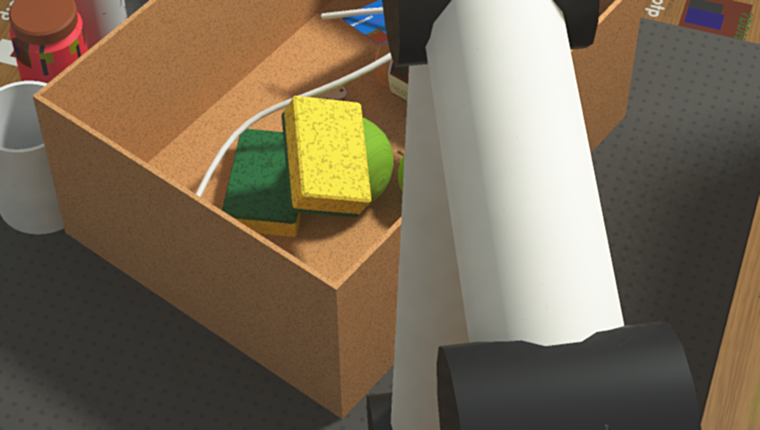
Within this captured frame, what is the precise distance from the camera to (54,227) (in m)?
1.466

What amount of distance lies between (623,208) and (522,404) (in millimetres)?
920

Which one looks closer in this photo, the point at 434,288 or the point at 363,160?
the point at 434,288

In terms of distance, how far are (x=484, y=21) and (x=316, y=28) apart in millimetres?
959

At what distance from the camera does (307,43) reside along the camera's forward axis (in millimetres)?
1602

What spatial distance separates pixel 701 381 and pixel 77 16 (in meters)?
0.587

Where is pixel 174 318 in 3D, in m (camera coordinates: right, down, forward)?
(-0.167, 0.084, 1.414)

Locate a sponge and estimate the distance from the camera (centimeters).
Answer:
(261, 184), 146.6 centimeters

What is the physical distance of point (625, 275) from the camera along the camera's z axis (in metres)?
1.438

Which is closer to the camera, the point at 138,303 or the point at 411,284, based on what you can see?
the point at 411,284

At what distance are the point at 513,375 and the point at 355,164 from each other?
2.621 feet

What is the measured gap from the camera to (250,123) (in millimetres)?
1463

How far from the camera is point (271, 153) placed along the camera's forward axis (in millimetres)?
1487

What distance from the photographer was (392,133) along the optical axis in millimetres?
1533

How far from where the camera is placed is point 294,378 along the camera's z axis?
136.1cm

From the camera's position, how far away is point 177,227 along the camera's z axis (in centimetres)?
132.3

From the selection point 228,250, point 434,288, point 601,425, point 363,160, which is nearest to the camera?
point 601,425

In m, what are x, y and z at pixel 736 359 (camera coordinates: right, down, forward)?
(0.436, 0.177, 2.136)
